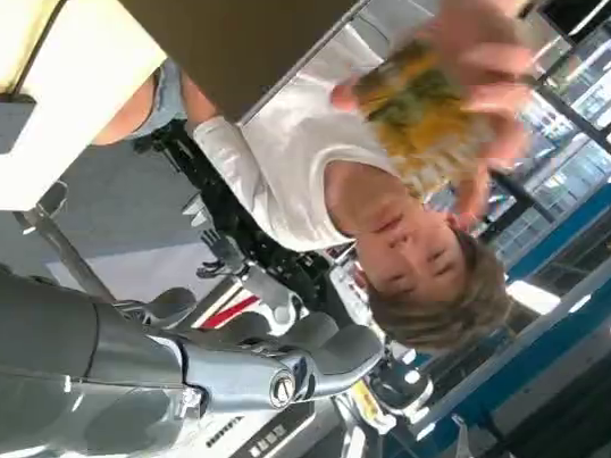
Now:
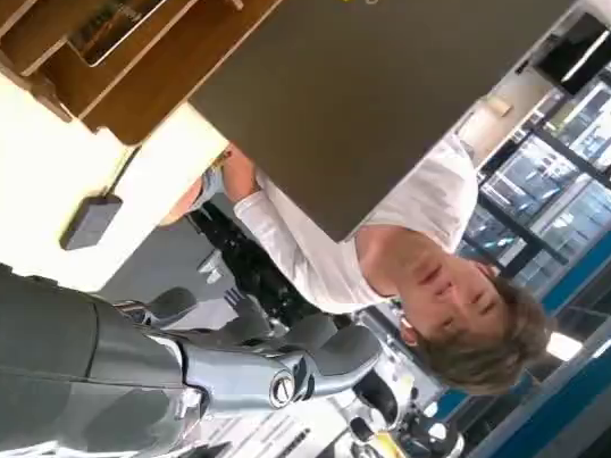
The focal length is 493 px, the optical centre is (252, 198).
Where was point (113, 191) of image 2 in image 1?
[20, 87]
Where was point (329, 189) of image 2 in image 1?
[226, 57]
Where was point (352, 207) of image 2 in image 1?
[250, 78]
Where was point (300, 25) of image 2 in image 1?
out of view
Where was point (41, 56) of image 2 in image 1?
out of view
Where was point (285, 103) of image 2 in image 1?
out of view
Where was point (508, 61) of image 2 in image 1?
out of view
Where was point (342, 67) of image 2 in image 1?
out of view
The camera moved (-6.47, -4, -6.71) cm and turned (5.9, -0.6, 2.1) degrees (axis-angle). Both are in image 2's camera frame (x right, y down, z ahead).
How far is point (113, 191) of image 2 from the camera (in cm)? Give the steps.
Same point in image 1: (20, 87)
Lens distortion: small
Corrected for the turn = (20, 87) rotated by (-5.9, 0.6, -2.1) degrees = (27, 148)
Parallax in x = 27 - 113 = -86 px
Pixels from centre = 27 - 252 = -225 px
Depth = (focal length * move right - pixels from centre * move ahead) / parallax = (493 * (-6.47) - (-225) * (-6.71)) / (-86) = (-3189.71 - 1509.75) / (-86) = -4699.46 / (-86) = 54.6 cm
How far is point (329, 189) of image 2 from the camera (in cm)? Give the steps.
Same point in image 1: (226, 57)
Lens distortion: small
Corrected for the turn = (226, 57) rotated by (-5.9, 0.6, -2.1) degrees = (228, 111)
Parallax in x = 228 - 329 = -101 px
Pixels from centre = 228 - 252 = -24 px
Depth = (focal length * move right - pixels from centre * move ahead) / parallax = (493 * (-6.47) - (-24) * (-6.71)) / (-101) = (-3189.71 - 161.04) / (-101) = -3350.75 / (-101) = 33.2 cm
